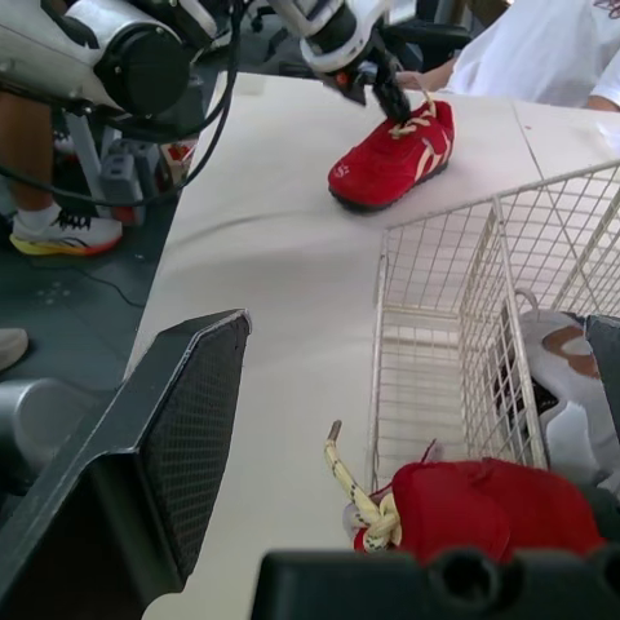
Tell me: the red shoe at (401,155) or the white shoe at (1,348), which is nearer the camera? red shoe
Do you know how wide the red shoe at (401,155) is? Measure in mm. 67
